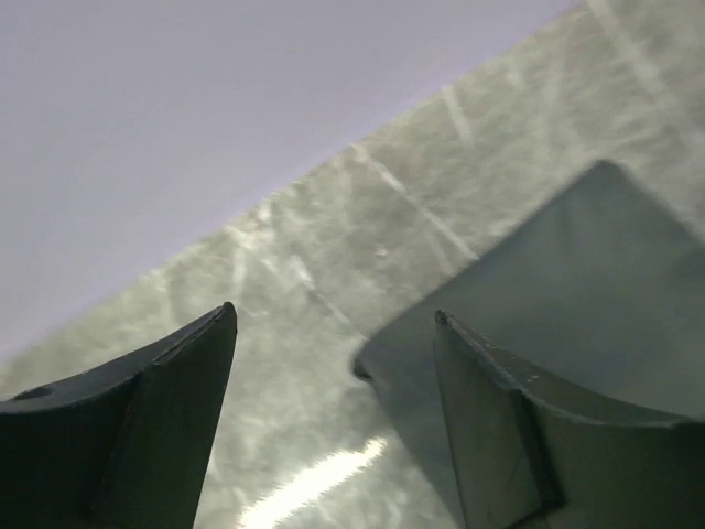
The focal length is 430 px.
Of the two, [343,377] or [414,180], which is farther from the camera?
[414,180]

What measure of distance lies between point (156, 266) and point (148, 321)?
0.045m

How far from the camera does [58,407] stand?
0.210 feet

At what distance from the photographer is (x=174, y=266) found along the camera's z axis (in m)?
0.345

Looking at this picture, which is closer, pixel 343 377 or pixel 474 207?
pixel 343 377

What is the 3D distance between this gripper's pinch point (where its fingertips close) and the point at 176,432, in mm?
63

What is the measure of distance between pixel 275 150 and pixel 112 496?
27.8 centimetres

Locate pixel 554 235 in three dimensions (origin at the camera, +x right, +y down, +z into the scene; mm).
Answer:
(143, -22, 301)

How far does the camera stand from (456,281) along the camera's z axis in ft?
0.984

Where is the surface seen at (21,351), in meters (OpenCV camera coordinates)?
(-0.266, 0.068, 0.344)

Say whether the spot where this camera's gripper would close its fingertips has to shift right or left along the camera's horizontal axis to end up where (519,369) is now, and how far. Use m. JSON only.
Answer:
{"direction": "right", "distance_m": 0.042}

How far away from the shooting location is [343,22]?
26.2cm

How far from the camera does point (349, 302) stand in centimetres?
31.2

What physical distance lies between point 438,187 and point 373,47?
4.29 inches

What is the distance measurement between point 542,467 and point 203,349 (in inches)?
3.48

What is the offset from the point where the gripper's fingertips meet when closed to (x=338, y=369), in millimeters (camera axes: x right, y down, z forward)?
(-3, 53, 149)

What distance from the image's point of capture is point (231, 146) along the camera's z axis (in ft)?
0.969

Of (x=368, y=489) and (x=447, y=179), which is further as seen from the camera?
(x=447, y=179)

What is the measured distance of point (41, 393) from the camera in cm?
7.5

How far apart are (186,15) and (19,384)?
1.008 ft

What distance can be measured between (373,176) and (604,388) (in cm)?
21.5

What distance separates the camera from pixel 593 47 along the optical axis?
1.134 feet

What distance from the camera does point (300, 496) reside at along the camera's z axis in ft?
0.909

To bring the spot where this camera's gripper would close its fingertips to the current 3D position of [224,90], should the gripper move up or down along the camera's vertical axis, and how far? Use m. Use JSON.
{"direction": "up", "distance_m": 0.124}

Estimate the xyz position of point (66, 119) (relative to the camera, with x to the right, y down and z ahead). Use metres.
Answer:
(-0.149, -0.077, 0.223)
